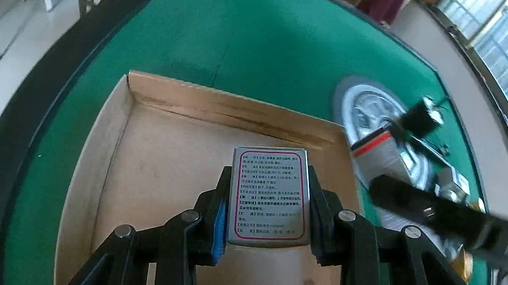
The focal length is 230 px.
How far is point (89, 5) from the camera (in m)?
0.65
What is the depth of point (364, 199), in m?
0.21
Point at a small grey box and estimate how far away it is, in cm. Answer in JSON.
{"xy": [269, 190], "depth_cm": 9.4}
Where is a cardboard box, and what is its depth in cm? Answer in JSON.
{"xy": [161, 142], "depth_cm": 15.9}
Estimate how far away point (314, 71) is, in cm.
29.8
